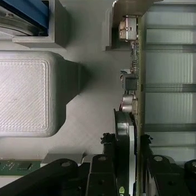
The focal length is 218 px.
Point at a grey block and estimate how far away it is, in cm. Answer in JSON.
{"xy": [14, 91], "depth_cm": 6.9}
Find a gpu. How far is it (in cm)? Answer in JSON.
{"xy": [132, 81], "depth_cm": 14.5}
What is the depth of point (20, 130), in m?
0.070
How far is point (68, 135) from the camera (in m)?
0.213
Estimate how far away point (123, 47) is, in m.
0.203
